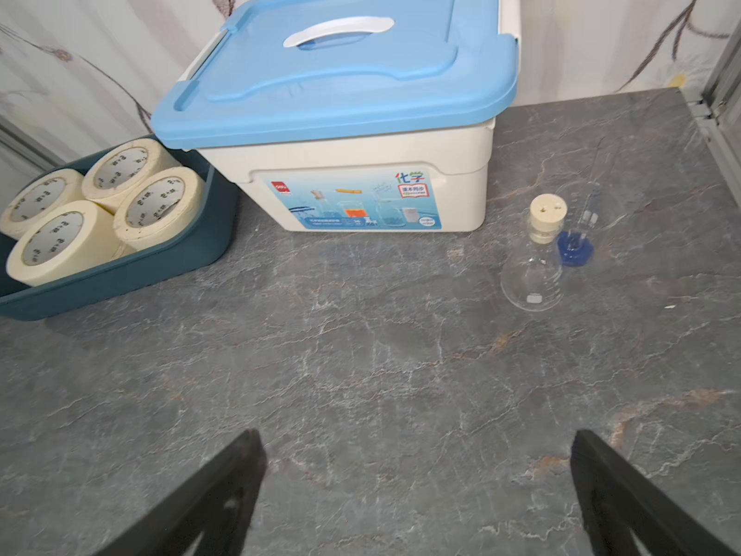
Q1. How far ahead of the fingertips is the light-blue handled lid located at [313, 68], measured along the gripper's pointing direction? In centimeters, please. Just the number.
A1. 26.2

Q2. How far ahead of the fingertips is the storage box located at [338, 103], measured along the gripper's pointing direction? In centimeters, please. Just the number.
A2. 21.4

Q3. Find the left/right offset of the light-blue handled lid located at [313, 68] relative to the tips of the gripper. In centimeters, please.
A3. left: 9.2

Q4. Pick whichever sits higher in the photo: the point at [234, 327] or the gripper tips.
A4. the point at [234, 327]

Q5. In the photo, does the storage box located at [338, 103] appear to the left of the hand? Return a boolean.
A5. true

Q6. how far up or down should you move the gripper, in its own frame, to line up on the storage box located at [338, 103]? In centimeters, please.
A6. up: 8.8

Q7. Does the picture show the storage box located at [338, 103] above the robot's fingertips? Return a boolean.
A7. true

